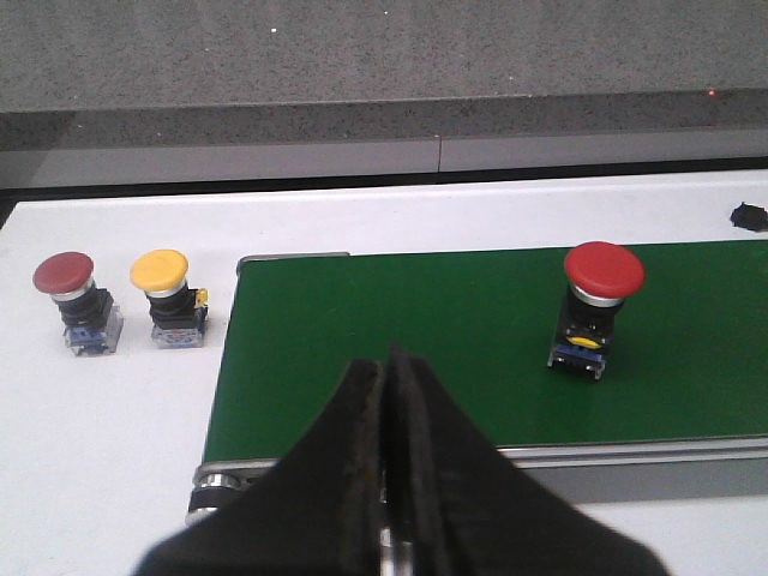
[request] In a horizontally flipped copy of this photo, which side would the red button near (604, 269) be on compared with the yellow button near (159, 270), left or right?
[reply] left
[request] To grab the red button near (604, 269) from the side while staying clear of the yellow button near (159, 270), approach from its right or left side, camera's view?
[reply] right
